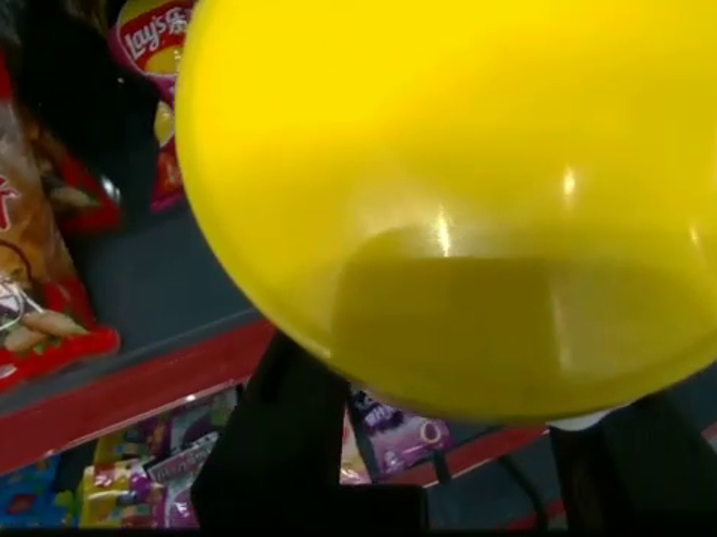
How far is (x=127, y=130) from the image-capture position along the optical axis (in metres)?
0.528

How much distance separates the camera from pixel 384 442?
0.677m

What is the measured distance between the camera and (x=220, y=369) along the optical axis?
0.350 meters

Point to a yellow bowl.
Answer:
(499, 194)

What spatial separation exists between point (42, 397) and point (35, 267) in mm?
88

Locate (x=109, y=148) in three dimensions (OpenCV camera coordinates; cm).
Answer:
(-25.2, -12.3, 52.0)

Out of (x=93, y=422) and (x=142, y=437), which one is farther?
(x=142, y=437)

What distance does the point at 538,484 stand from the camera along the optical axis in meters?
0.989

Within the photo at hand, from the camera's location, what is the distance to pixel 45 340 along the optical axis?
33.8 centimetres

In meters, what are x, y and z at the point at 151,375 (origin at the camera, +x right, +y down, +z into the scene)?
(-0.139, 0.072, 0.343)

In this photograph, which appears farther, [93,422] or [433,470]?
[433,470]

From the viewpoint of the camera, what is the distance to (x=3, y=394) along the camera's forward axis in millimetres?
342

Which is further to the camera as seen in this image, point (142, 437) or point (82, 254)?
point (142, 437)

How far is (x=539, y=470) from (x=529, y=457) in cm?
3.3

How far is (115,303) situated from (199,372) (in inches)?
3.60

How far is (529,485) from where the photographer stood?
0.990 metres

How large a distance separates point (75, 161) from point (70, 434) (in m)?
0.245

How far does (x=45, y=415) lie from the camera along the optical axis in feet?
1.112
